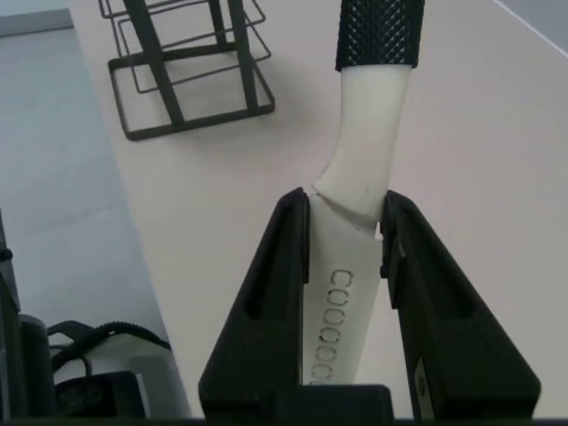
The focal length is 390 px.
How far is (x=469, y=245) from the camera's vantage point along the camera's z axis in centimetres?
30.7

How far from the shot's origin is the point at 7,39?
1.57 metres

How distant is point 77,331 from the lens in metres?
0.82

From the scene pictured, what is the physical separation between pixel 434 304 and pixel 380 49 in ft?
0.20

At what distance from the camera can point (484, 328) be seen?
7.2 cm

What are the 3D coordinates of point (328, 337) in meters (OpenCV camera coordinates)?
(0.016, 0.044, 0.136)

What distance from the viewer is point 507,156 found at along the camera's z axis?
351 mm

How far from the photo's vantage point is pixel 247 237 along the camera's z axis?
0.32 m

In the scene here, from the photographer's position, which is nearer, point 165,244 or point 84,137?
point 165,244

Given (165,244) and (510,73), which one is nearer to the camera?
(165,244)

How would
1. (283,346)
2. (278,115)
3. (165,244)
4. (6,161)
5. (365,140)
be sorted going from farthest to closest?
1. (6,161)
2. (278,115)
3. (165,244)
4. (365,140)
5. (283,346)

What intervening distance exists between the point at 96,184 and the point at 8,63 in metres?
0.66

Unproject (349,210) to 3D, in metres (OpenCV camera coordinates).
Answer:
(0.019, -0.001, 0.113)

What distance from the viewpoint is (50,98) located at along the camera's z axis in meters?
1.45

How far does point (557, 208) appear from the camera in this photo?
32.0cm

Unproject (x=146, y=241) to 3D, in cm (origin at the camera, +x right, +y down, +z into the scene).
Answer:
(-11.1, 2.3, 32.7)

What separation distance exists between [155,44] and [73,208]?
1.04 meters

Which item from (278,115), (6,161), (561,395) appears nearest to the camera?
(561,395)

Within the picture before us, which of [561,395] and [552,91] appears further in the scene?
[552,91]

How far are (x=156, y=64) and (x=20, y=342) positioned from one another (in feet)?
0.82

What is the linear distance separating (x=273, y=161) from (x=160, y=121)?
12.3 cm

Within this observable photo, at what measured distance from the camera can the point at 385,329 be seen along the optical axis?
278mm
